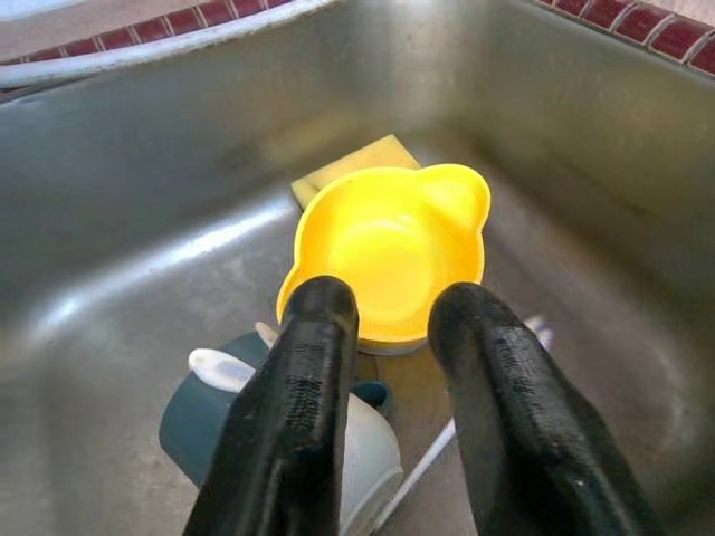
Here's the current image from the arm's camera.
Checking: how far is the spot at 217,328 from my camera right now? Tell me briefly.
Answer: 31.5 cm from the camera.
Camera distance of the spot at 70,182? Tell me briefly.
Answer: Estimated at 26.8 cm.
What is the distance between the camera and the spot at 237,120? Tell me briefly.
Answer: Depth: 29.3 cm.
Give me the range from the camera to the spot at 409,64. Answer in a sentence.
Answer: It's roughly 32.1 cm from the lens.
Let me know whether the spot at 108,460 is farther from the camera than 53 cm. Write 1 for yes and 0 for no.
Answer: 0
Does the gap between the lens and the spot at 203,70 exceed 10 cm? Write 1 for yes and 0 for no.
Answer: 1
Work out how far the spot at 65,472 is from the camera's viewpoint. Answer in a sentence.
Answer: The spot at 65,472 sits about 25.7 cm away.
